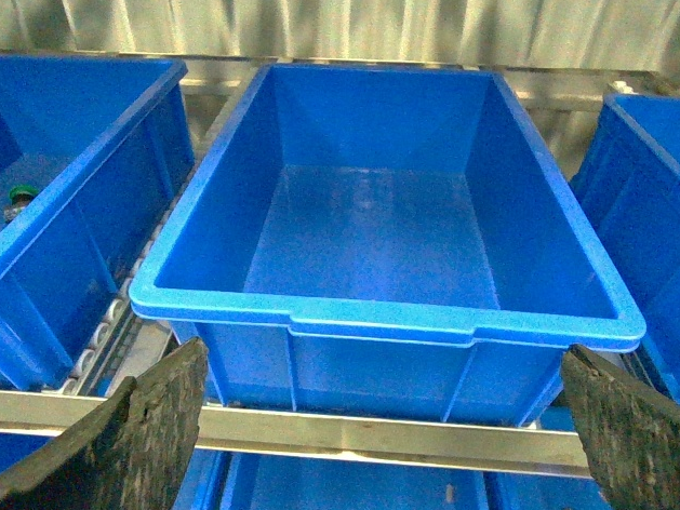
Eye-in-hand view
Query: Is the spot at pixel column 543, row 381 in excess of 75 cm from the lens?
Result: nope
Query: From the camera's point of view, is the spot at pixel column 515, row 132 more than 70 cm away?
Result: nope
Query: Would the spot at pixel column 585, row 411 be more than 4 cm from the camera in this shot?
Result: yep
